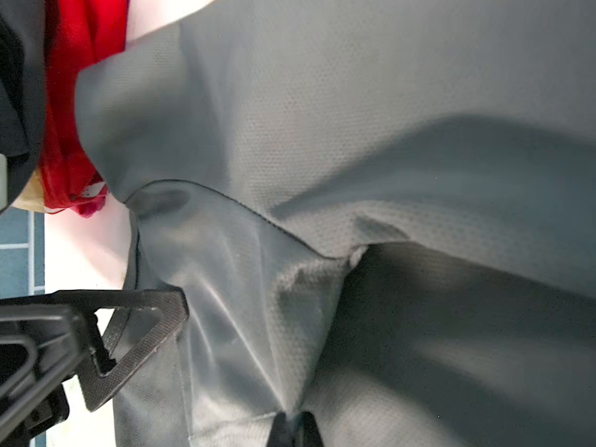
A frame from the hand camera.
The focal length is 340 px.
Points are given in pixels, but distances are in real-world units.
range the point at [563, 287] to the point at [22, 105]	272 millimeters
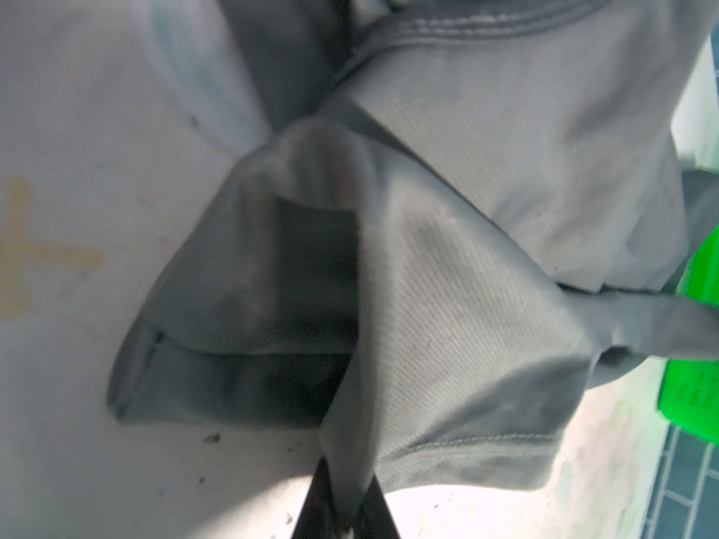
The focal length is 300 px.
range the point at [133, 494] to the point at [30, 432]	26 millimeters
